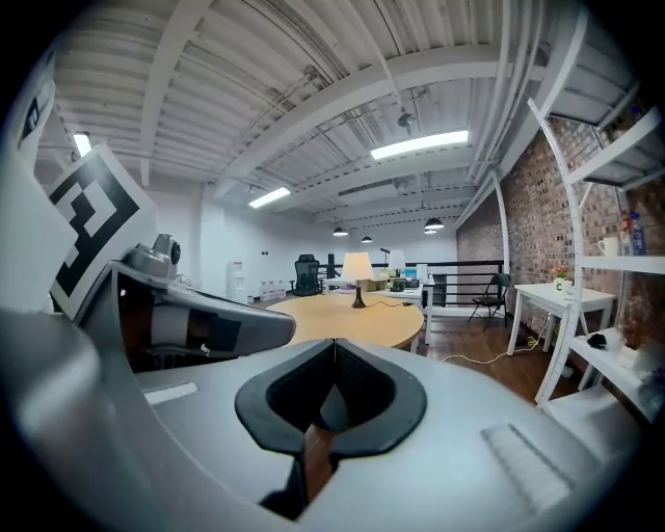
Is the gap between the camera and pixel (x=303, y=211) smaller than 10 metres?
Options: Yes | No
Yes
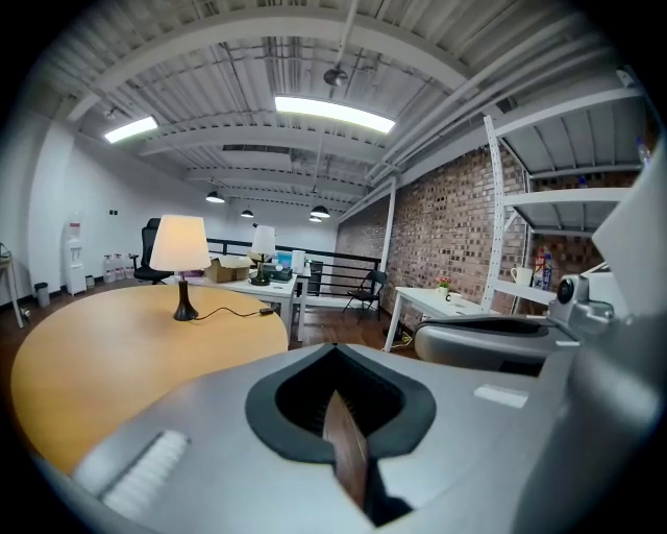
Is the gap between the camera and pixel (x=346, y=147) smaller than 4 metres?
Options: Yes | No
Yes
